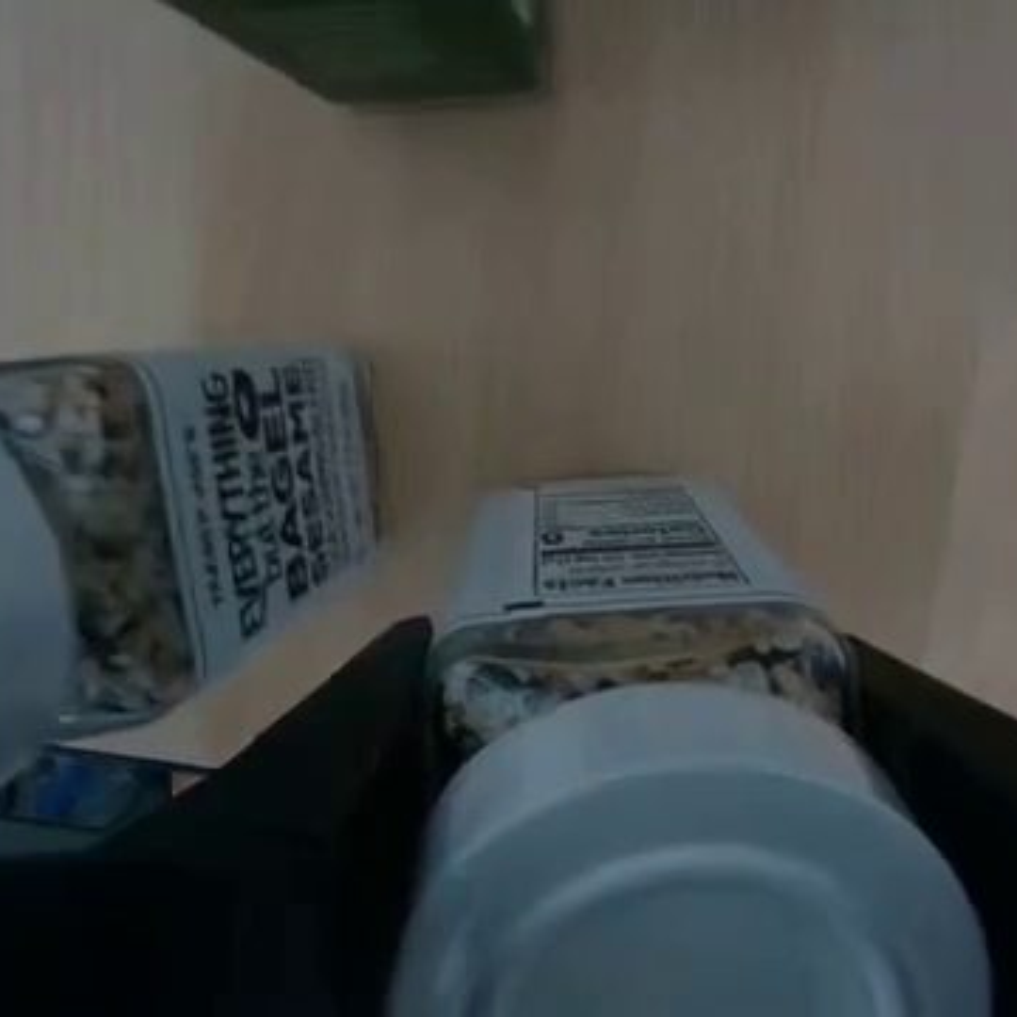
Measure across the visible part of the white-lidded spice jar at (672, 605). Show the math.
Physical size ~ 3.8 cm
Endpoints: (441, 624), (804, 595)
Apparent size = sqrt((804 - 441)**2 + (624 - 595)**2) = 364 px
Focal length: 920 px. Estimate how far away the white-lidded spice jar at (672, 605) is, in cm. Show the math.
Depth = focal length * physical size / apparent size = 920 * 3.8 / 364 = 9.6 cm
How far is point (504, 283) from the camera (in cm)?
17.0
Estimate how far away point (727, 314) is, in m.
0.17
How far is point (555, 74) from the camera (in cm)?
16.2
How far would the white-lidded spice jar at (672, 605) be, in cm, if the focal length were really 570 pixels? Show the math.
Depth = focal length * physical size / apparent size = 570 * 3.8 / 364 = 6.0 cm
